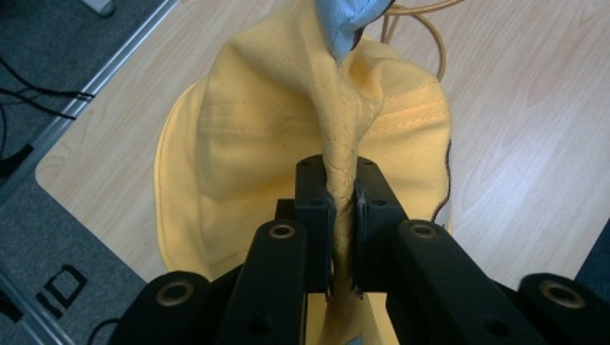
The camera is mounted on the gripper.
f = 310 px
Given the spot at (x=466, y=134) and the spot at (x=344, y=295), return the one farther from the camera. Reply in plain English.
The spot at (x=466, y=134) is further.
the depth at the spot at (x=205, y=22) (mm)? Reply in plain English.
Depth: 437 millimeters.
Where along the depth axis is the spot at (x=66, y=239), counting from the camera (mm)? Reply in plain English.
Roughly 1048 millimeters.
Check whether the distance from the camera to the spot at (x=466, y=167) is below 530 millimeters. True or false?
True
